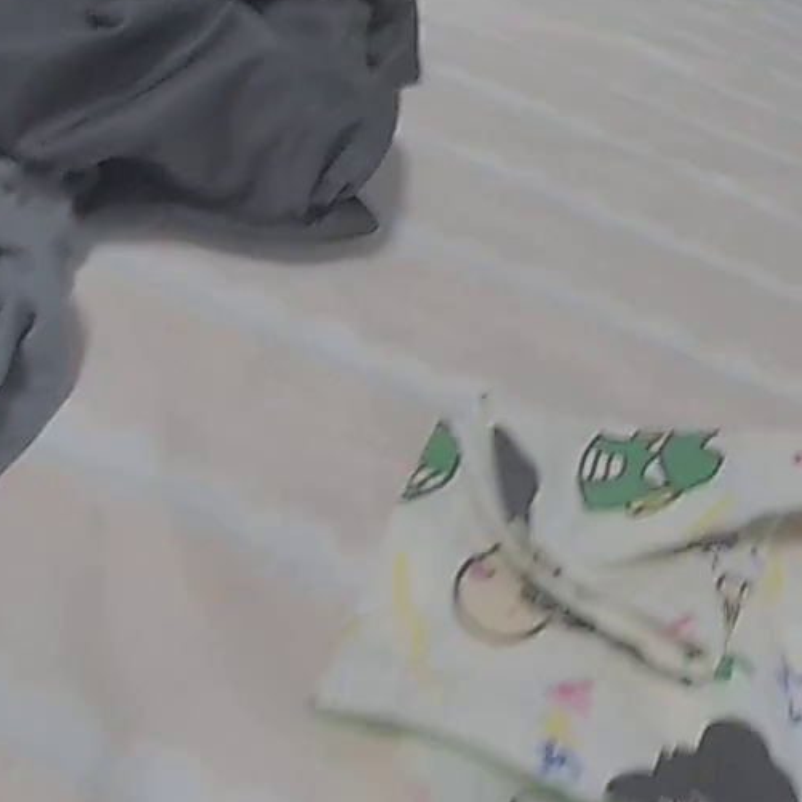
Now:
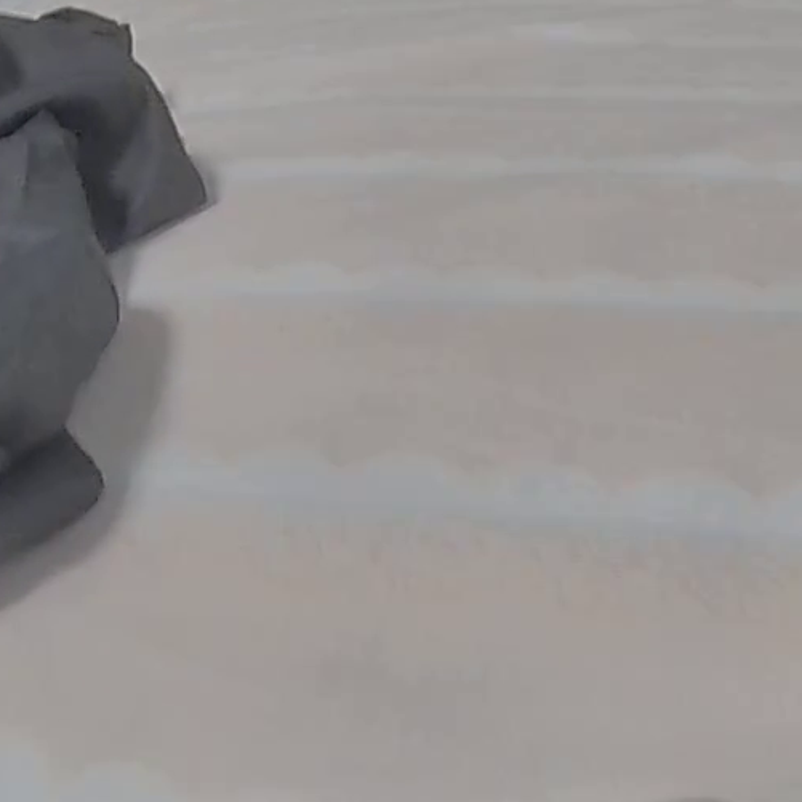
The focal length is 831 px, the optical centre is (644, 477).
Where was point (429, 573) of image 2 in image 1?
[553, 321]
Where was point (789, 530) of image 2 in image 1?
[714, 361]
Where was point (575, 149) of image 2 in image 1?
[646, 144]
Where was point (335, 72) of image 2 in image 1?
[492, 20]
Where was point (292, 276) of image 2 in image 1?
[476, 155]
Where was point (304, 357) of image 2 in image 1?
[488, 203]
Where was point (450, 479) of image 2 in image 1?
[565, 287]
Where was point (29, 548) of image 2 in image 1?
[332, 240]
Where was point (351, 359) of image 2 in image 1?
[514, 214]
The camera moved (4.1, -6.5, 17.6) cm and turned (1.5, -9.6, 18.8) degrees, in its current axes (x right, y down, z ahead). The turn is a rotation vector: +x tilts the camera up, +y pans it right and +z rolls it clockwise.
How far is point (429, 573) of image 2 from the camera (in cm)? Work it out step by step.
In image 1: (553, 321)
Lens distortion: small
Without the rotation = (553, 321) rotated by (-1.5, 9.6, -18.8) degrees = (649, 359)
Parallax in x = 649 - 429 = 220 px
Pixels from centre = 649 - 644 = 5 px
Depth = (focal length * move right - pixels from centre * move ahead) / parallax = (831 * 4.1 - 5 * 17.6) / 220 = (3407.1 - 88) / 220 = 3319.1 / 220 = 15.1 cm
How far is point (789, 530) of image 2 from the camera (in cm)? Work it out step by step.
In image 1: (714, 361)
Lens distortion: small
Without the rotation = (714, 361) rotated by (-1.5, 9.6, -18.8) degrees = (815, 341)
Parallax in y = 341 - 530 = -189 px
Pixels from centre = 341 - 477 = -136 px
Depth = (focal length * move down - pixels from centre * move ahead) / parallax = (831 * (-6.5) - (-136) * 17.6) / (-189) = (-5401.5 - (-2393.6)) / (-189) = -3007.9 / (-189) = 15.9 cm
